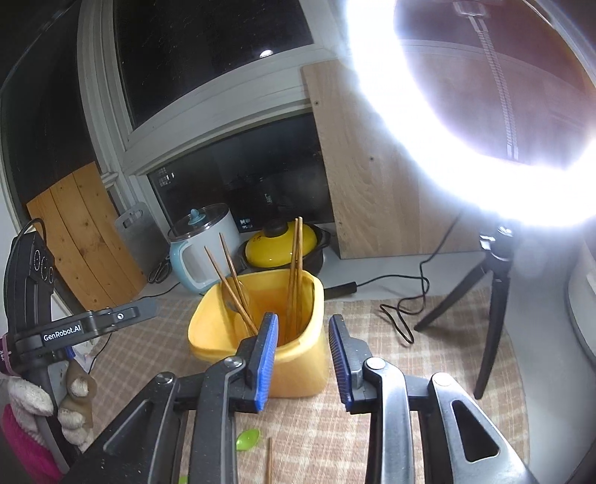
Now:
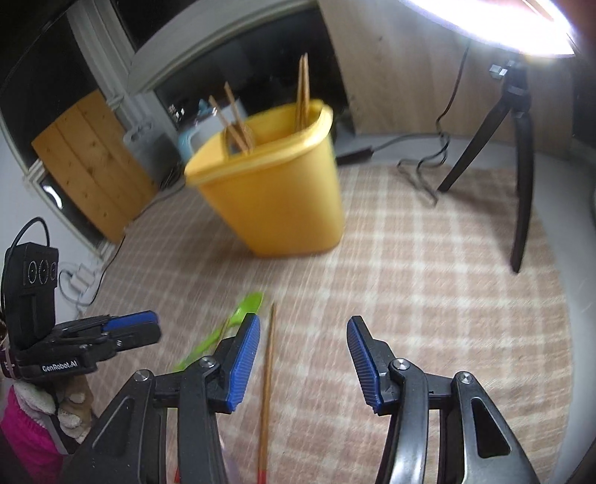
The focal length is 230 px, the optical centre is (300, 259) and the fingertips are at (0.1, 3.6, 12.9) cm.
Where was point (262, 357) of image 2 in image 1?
[263, 471]
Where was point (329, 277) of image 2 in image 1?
[316, 418]
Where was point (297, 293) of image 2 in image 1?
[289, 431]
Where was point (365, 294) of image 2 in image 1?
[346, 433]
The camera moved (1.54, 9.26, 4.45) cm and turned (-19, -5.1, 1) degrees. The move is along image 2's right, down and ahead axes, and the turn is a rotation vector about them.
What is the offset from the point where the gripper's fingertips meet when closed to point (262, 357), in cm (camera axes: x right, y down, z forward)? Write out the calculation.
Same point in image 1: (263, 471)
Lens distortion: too large to triangulate
Depth by eye ≈ 21.1 cm
Right of the camera ≈ -3.8 cm
Down from the camera ≈ 9.8 cm
From the fingertips = (right, down, depth) - fingertips = (-3.8, 9.8, 21.1) - (0.1, 3.6, 12.9) = (-3.9, 6.2, 8.2) cm
Between the fingers? no
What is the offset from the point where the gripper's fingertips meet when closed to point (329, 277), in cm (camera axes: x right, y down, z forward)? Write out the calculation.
Same point in image 1: (316, 418)
Lens distortion: too large to triangulate
Depth by eye ≈ 24.2 cm
Right of the camera = (x - centre x) × depth / focal length = (329 - 300) × 24.2 / 230 = 3.1 cm
Down from the camera = (y - centre y) × depth / focal length = (277 - 259) × 24.2 / 230 = 1.9 cm
From the fingertips = (right, down, depth) - fingertips = (3.1, 1.9, 24.2) - (0.1, 3.6, 12.9) = (3.0, -1.7, 11.3) cm
Between the fingers? no
